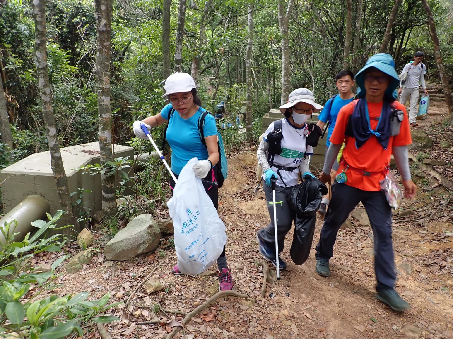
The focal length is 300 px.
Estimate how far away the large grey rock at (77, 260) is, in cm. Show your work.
Opposite edges: (67, 272), (92, 250)
Real span ≈ 37.8 cm
Span in the image = sqrt((92 - 67)^2 + (272 - 250)^2) = 33 px
Depth = focal length * real span / span in the image = 300 * 37.8 / 33 = 343.6 cm
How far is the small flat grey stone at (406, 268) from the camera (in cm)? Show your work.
Opposite edges: (399, 263), (411, 273)
Real span ≈ 18.2 cm
Span in the image = sqrt((411 - 399)^2 + (273 - 263)^2) = 16 px
Depth = focal length * real span / span in the image = 300 * 18.2 / 16 = 341.2 cm
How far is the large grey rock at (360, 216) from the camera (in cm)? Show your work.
Opposite edges: (351, 216), (367, 216)
Real span ≈ 27.2 cm
Span in the image = 367 - 351 = 16 px
Depth = focal length * real span / span in the image = 300 * 27.2 / 16 = 510.0 cm
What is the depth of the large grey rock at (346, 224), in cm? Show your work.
Opposite edges: (340, 227), (352, 227)
Real span ≈ 19.7 cm
Span in the image = 352 - 340 = 12 px
Depth = focal length * real span / span in the image = 300 * 19.7 / 12 = 492.5 cm
